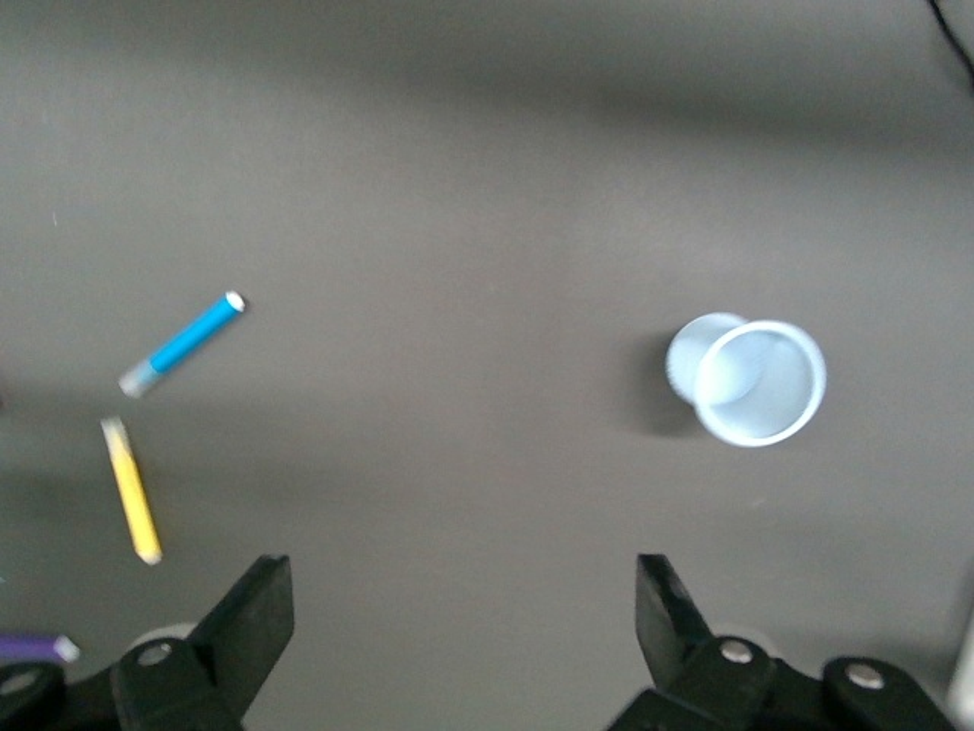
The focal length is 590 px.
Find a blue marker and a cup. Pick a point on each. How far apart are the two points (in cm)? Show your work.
Blue marker: at (137, 381), depth ≈ 51.8 cm
Cup: at (752, 376), depth ≈ 49.5 cm
Offset across the image ≈ 53.4 cm
Depth offset = 51.8 - 49.5 = 2.3 cm
Distance = √(offset across the image² + depth offset²) = √(53.4² + 2.3²) = 53.4 cm
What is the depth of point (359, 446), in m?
0.529
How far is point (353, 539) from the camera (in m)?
0.545
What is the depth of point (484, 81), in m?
0.474
